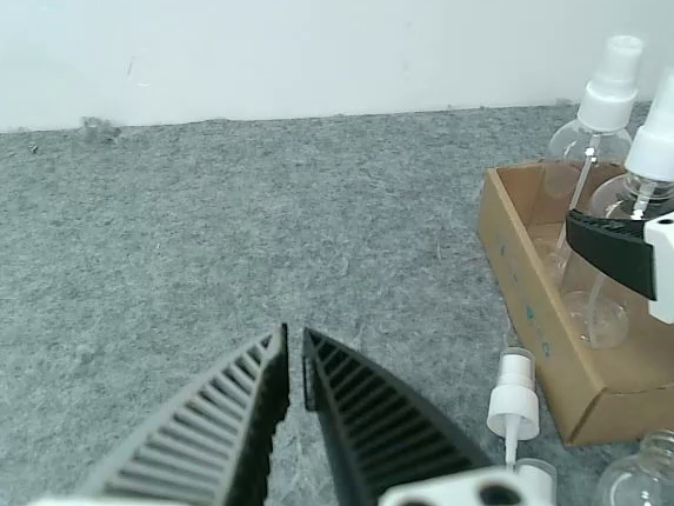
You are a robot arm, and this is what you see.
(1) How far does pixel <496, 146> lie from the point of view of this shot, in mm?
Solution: 476 mm.
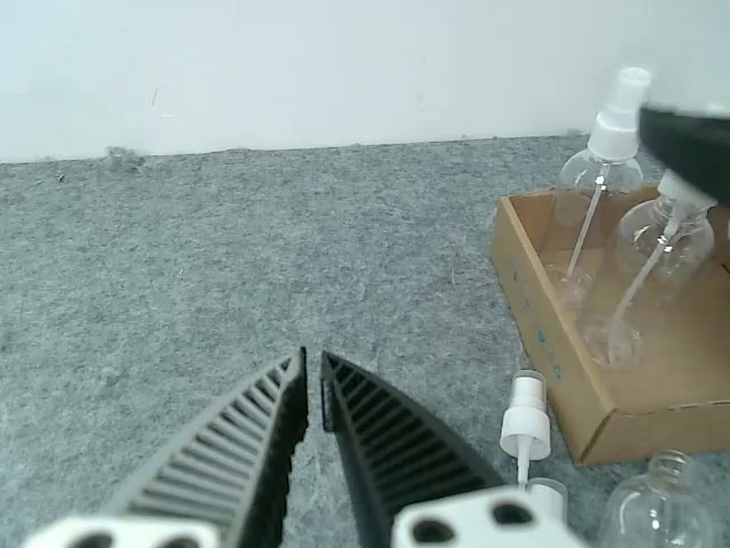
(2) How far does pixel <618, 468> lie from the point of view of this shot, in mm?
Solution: 255 mm.
